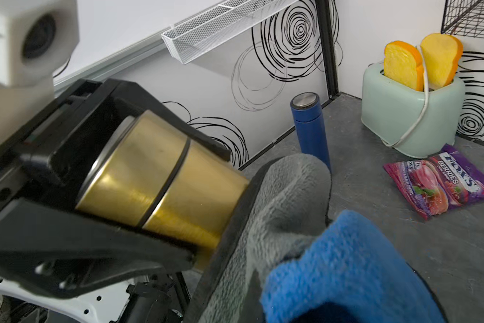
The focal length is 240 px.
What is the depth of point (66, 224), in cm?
10.2
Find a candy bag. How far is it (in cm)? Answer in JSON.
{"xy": [440, 183], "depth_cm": 49.1}
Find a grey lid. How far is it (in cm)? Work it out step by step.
Pixel: (306, 99)
Opposite edges: (291, 104), (318, 97)
Size in the image = sqrt((318 - 291)^2 + (104 - 97)^2) = 28 px
Actual size ≈ 5.7 cm
Depth = focal length * actual size / size in the image = 240 * 5.7 / 28 = 48.9 cm
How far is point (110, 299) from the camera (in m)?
0.32
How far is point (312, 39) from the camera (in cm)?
79.8
